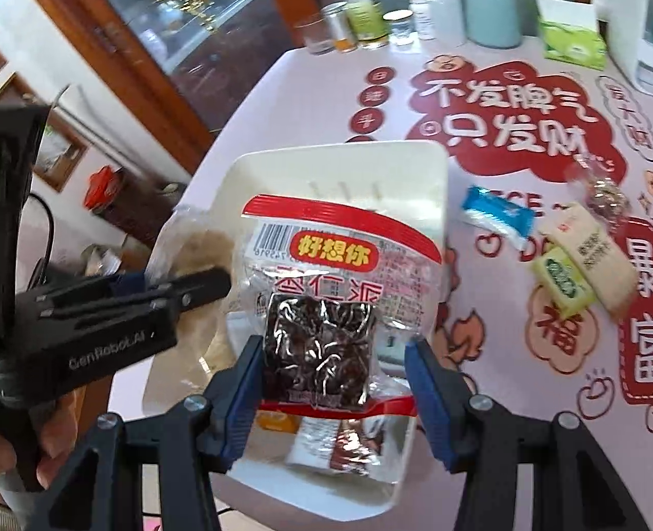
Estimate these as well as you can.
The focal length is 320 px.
Seen from the camera, the table near (490, 368) lies at a depth of 24.0 cm.
The nearer to the camera, of the spot at pixel (531, 170) and the red-topped date packet near (331, 286), is the red-topped date packet near (331, 286).
From the lens, the spot at pixel (581, 353) is about 20.9 cm away.
The spot at pixel (581, 353) and the red-topped date packet near (331, 286) sit about 26.1 cm from each other.
The range from the camera to the spot at pixel (293, 390) is 11.2 cm.
